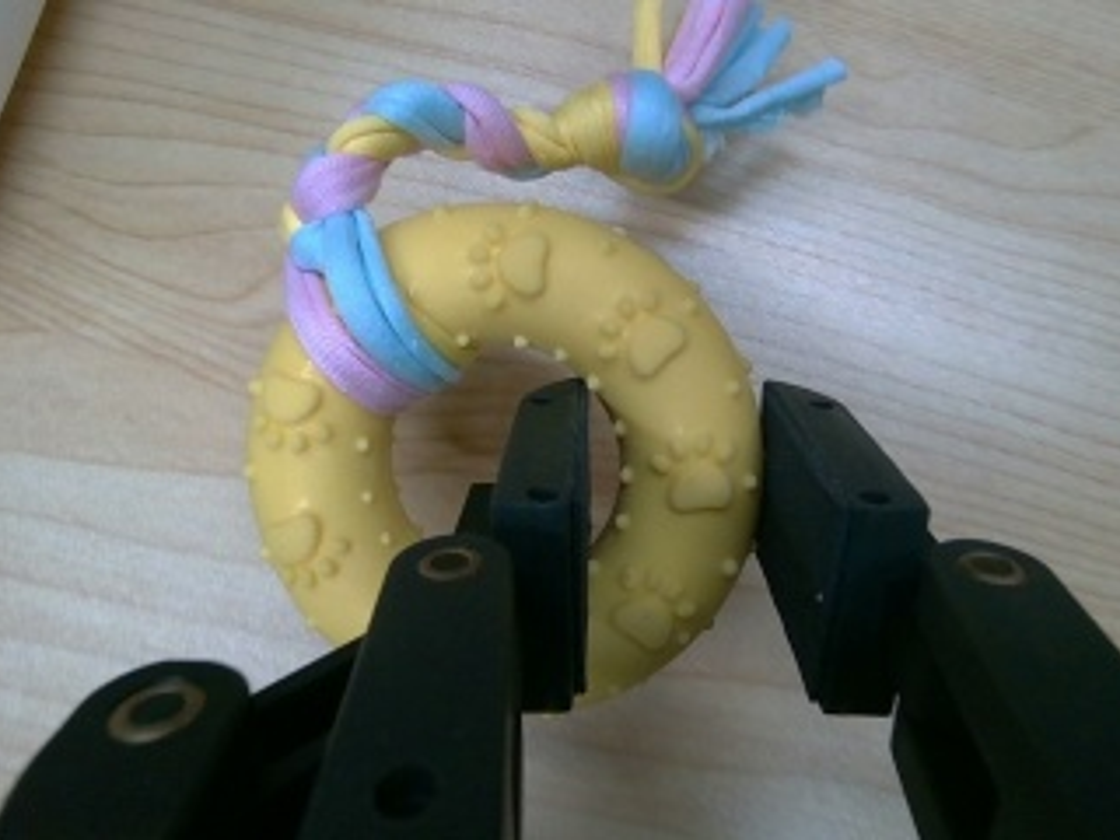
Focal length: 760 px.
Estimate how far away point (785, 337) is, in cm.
13.8
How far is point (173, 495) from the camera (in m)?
0.135
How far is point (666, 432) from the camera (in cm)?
9.1
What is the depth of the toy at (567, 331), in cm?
9.1
